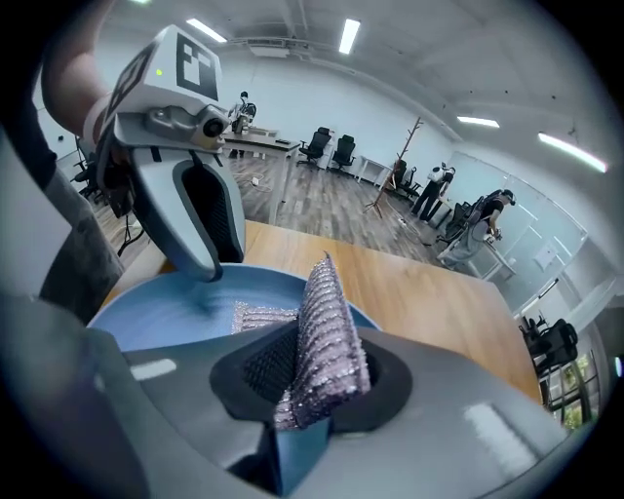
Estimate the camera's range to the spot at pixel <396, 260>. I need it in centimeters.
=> around 24.1 cm
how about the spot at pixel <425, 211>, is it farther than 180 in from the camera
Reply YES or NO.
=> NO
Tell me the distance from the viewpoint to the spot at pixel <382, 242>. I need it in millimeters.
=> around 1898 mm
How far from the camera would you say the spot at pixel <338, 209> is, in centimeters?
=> around 223.7 cm
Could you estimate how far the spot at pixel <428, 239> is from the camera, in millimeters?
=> around 2514 mm
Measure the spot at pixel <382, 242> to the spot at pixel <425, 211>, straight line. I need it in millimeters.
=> around 2348 mm
